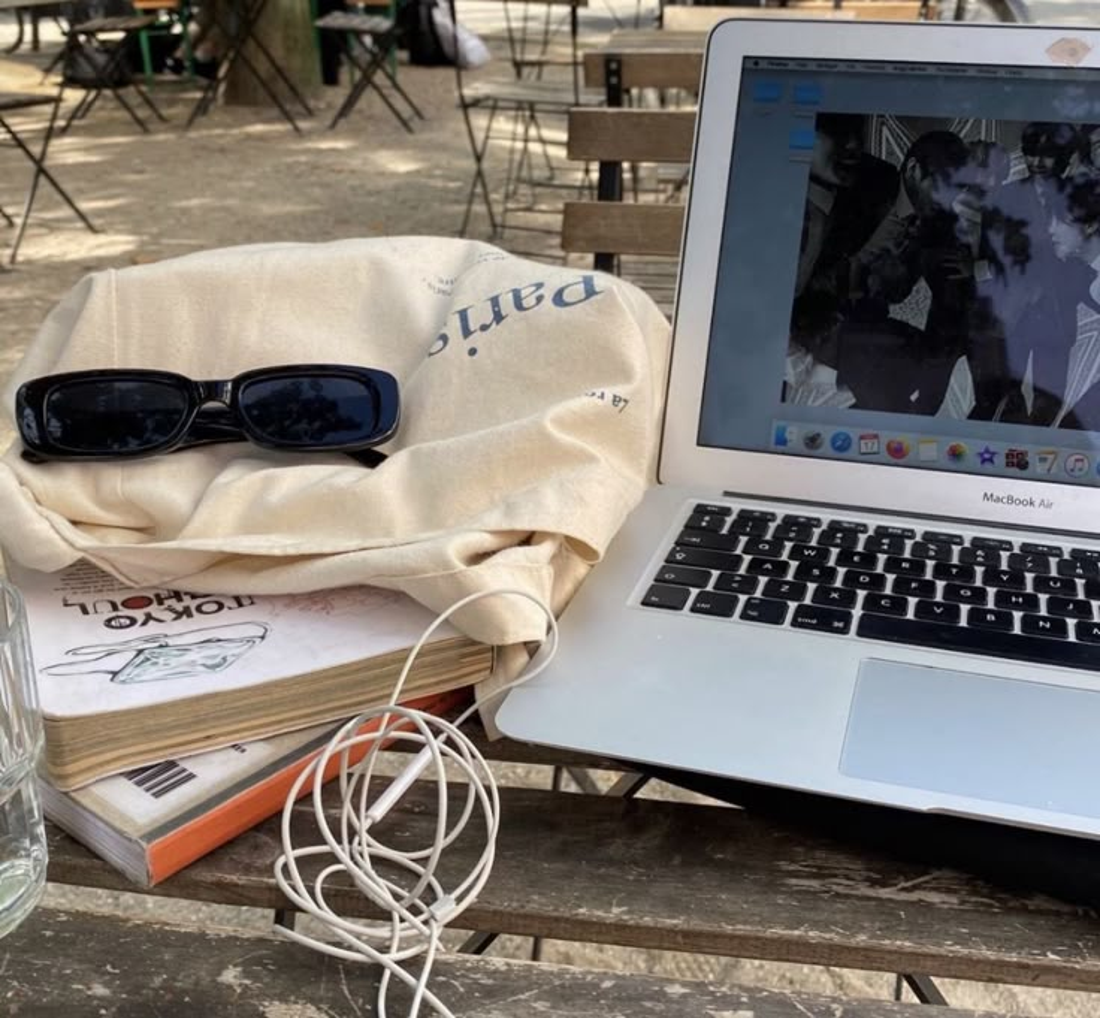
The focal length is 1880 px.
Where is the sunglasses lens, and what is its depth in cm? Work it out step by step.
Location: (114, 416)
Edge pixels: (45, 420), (186, 411)
Apparent span = sqrt((186 - 45)^2 + (420 - 411)^2) = 141 px
Real span ≈ 5.5 cm
Depth = focal length * real span / apparent span = 1880 * 5.5 / 141 = 73.3 cm
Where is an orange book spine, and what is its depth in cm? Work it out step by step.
Location: (260, 801)
Edge pixels: (147, 867), (467, 688)
Apparent span = sqrt((467 - 147)^2 + (867 - 688)^2) = 367 px
Real span ≈ 11.7 cm
Depth = focal length * real span / apparent span = 1880 * 11.7 / 367 = 59.9 cm
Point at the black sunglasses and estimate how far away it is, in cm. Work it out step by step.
Location: (206, 413)
Edge pixels: (15, 416), (398, 407)
Apparent span = sqrt((398 - 15)^2 + (416 - 407)^2) = 383 px
Real span ≈ 15.0 cm
Depth = focal length * real span / apparent span = 1880 * 15.0 / 383 = 73.6 cm
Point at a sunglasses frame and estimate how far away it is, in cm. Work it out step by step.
Location: (195, 411)
Edge pixels: (15, 417), (398, 405)
Apparent span = sqrt((398 - 15)^2 + (417 - 405)^2) = 383 px
Real span ≈ 15.0 cm
Depth = focal length * real span / apparent span = 1880 * 15.0 / 383 = 73.6 cm
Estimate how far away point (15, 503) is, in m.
0.68
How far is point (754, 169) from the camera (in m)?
0.75
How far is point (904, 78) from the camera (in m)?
0.73
